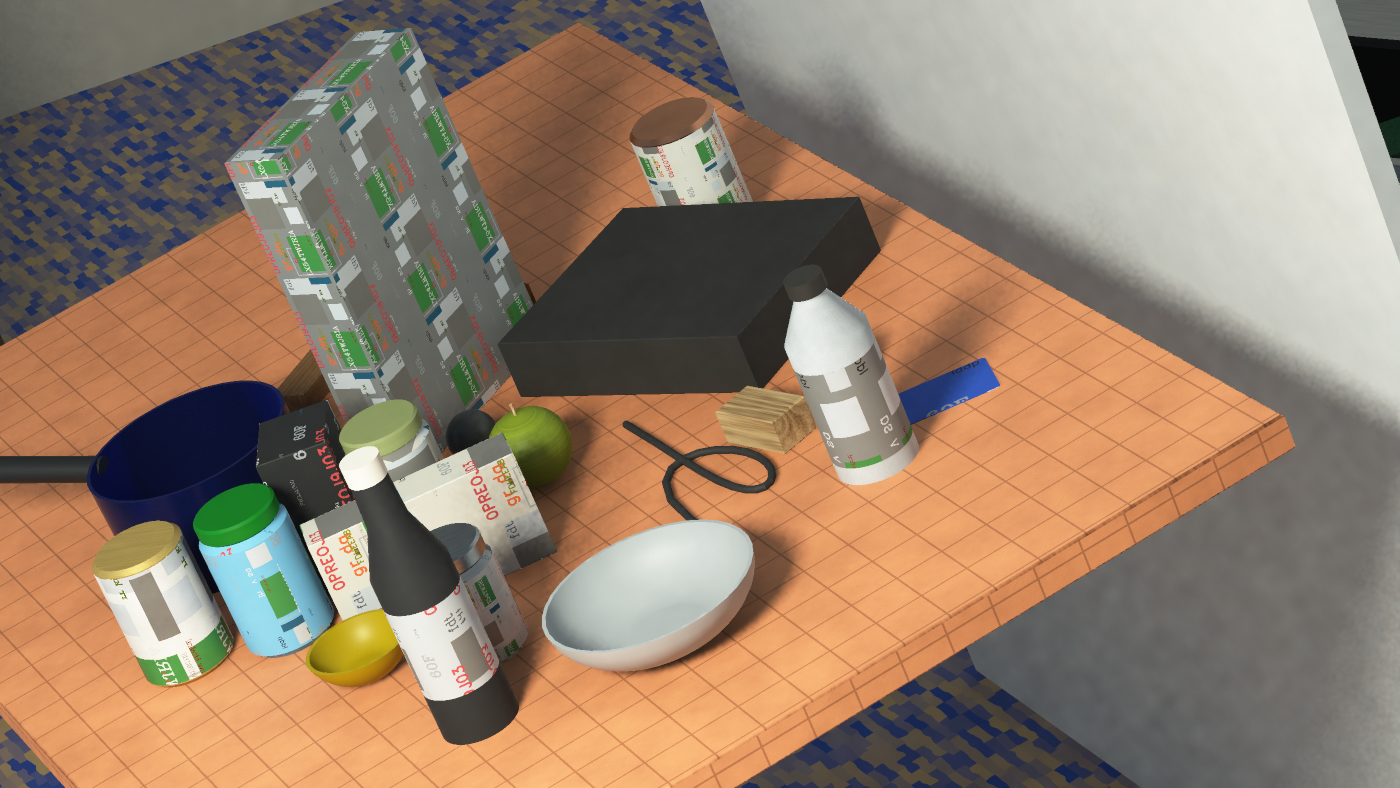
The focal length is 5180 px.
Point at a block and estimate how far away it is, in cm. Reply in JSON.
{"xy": [766, 419], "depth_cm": 392.0}
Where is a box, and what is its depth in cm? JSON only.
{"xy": [383, 234], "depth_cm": 408.9}
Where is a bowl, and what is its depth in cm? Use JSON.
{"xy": [355, 651], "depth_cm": 389.5}
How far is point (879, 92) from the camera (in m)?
4.529
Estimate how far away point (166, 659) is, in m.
3.949
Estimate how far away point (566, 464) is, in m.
4.015
